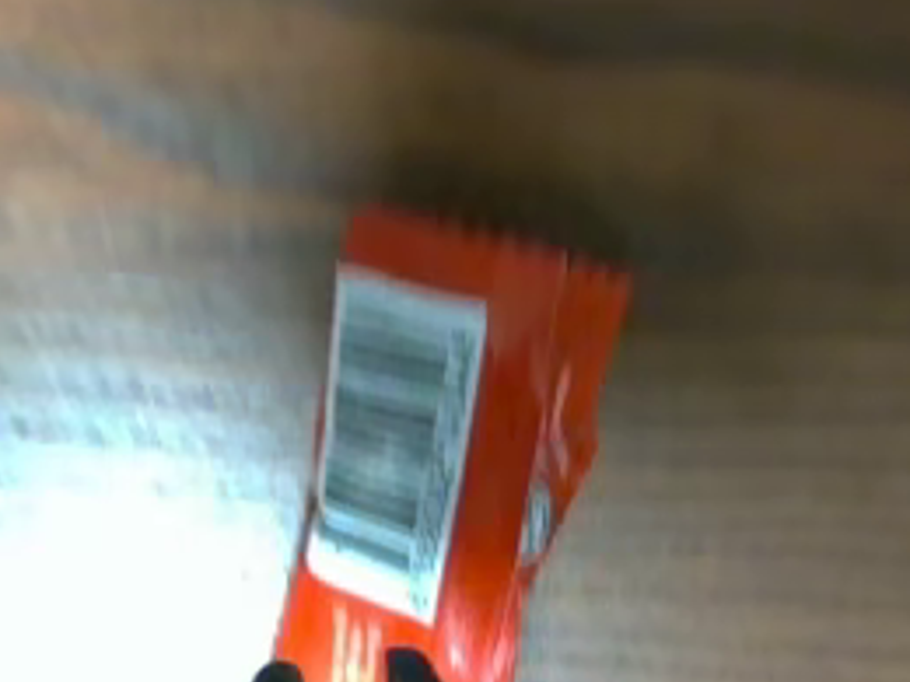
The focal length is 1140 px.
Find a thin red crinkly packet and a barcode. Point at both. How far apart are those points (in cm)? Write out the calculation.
Thin red crinkly packet: at (477, 320), depth ≈ 11.8 cm
Barcode: at (407, 330), depth ≈ 11.8 cm
Difference across the image ≈ 0.7 cm
Depth difference = 11.8 − 11.8 = 0.0 cm
Total distance = √(difference across the image² + depth difference²) = √(0.7² + 0.0²) = 0.7 cm
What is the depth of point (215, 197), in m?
0.129
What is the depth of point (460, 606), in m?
0.122
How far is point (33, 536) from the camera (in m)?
0.137
